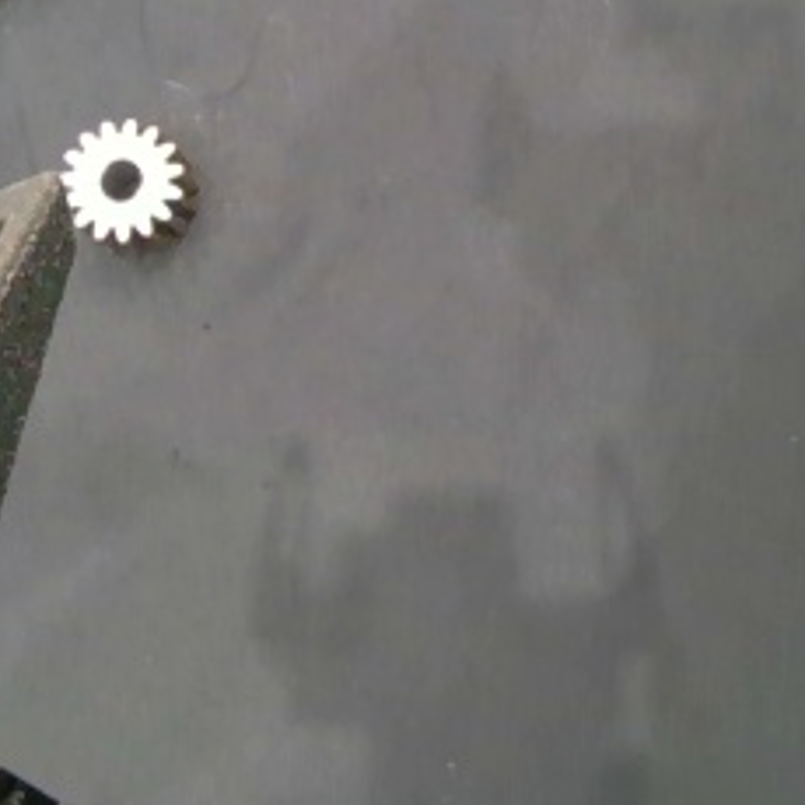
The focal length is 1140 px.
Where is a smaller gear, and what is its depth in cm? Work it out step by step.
Location: (124, 176)
Edges: (118, 129), (140, 242)
Size in pixels = √((140 − 118)² + (242 − 129)²) = 115 px
Actual size ≈ 3.9 cm
Distance from the camera = focal length × actual size / size in pixels = 1140 × 3.9 / 115 = 38.7 cm
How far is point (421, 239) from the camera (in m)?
0.40
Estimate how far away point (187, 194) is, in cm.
40.2
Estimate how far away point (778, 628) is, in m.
0.37
